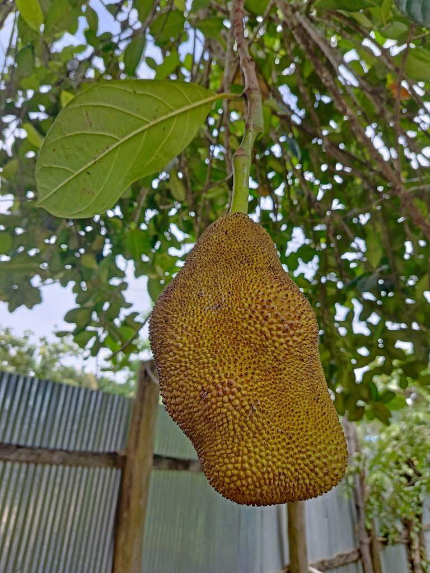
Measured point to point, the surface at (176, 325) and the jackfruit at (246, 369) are nine centimetres apart.
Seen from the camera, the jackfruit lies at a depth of seventy centimetres.
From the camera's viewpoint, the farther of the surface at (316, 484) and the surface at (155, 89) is the surface at (155, 89).
